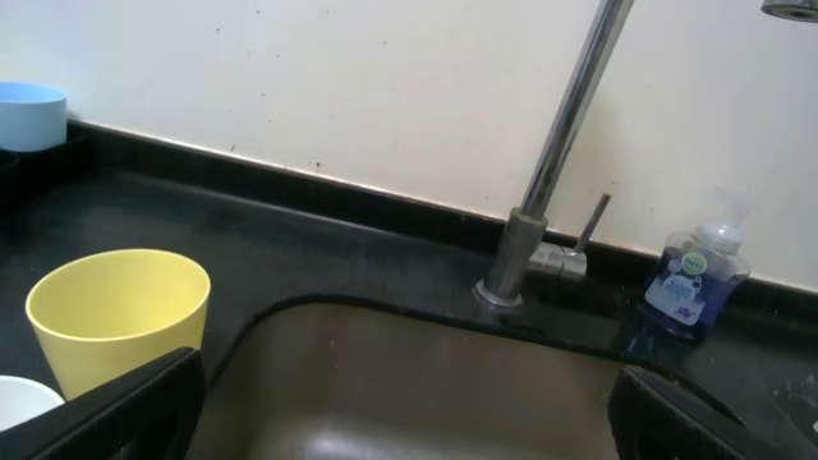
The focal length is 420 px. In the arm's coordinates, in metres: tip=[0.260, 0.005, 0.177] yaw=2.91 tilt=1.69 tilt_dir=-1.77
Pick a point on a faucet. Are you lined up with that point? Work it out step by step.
Faucet: pixel (550, 192)
Spot straight below the gripper: below the image
Offset right in the image ≈ 0.125 m
Offset up in the image ≈ 0.307 m
Image right, in the arm's axes = (cos(yaw), sin(yaw)) = (cos(2.91), sin(2.91)) = (-0.973, 0.230)
Image up, in the arm's axes = (-sin(yaw), cos(yaw)) = (-0.230, -0.973)
Move = offset right × image right + offset up × image up = 0.125 × (-0.973, 0.230) + 0.307 × (-0.230, -0.973) = (-0.192, -0.270) m
New position = tip + move = (0.260, 0.005) + (-0.192, -0.270) = (0.068, -0.265) m
Distance to move = √((-0.192)² + (-0.270)²) = 0.331 m
Lined up (within 0.02 m)? 0.331 ≥ 0.02, so no
